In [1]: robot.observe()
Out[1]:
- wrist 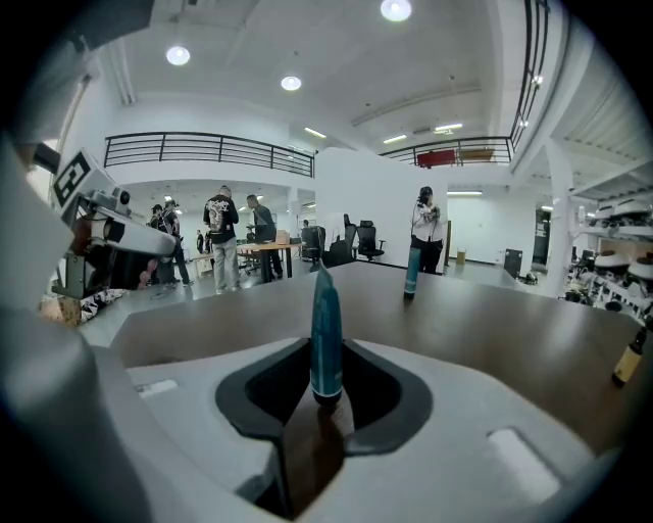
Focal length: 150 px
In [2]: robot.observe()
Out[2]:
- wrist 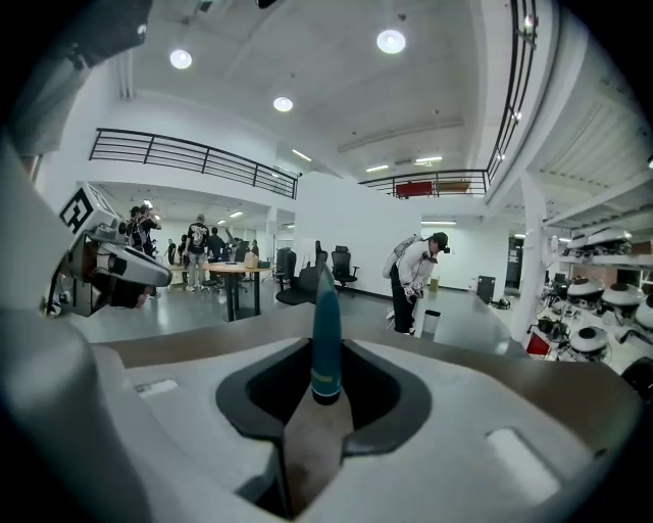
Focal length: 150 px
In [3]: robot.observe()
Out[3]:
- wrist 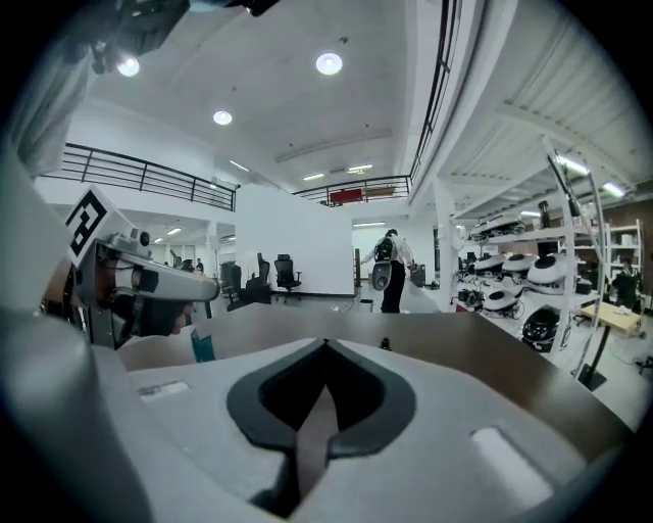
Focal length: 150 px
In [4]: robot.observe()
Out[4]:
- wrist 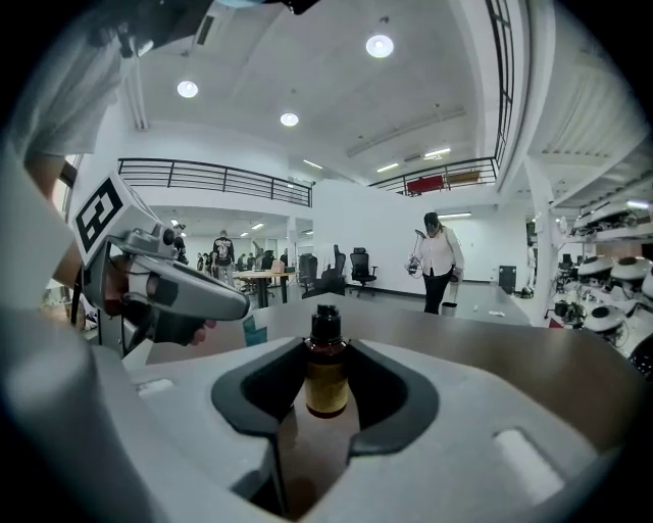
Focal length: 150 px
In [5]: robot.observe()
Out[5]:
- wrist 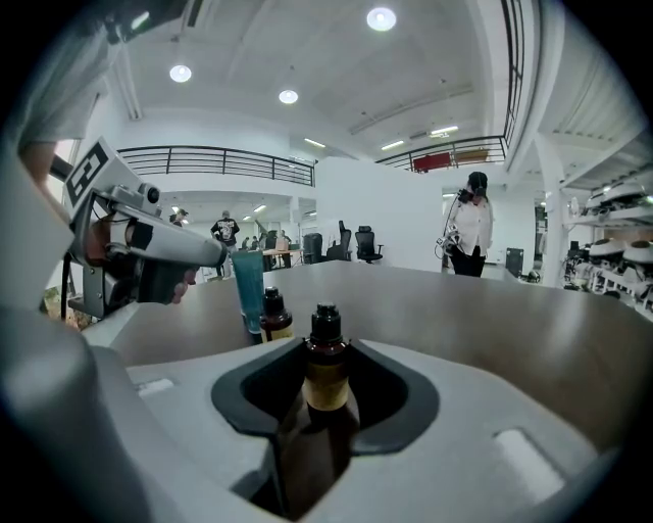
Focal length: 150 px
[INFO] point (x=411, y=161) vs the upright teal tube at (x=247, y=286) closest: The upright teal tube at (x=247, y=286).
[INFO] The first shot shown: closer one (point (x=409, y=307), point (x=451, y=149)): Point (x=409, y=307).
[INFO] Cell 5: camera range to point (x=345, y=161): 154.8 inches.
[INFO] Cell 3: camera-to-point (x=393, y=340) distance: 16.8 inches.
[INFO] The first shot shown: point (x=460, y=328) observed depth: 7.6 inches.
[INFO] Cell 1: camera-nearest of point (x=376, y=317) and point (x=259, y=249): Point (x=376, y=317).
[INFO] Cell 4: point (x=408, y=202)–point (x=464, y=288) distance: 115.0 inches.
